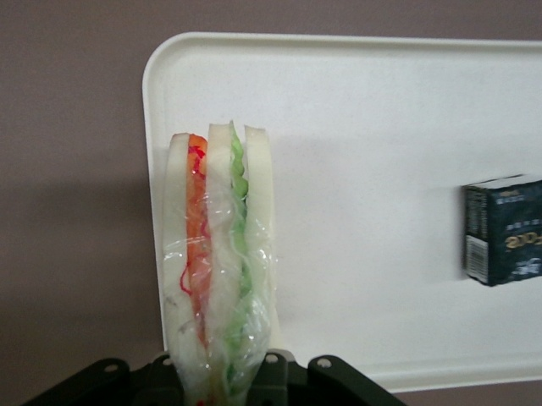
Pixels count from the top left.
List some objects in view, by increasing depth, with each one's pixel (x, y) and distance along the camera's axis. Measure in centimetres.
dark small box: [503, 238], 22.9 cm
white plastic tray: [374, 142], 23.2 cm

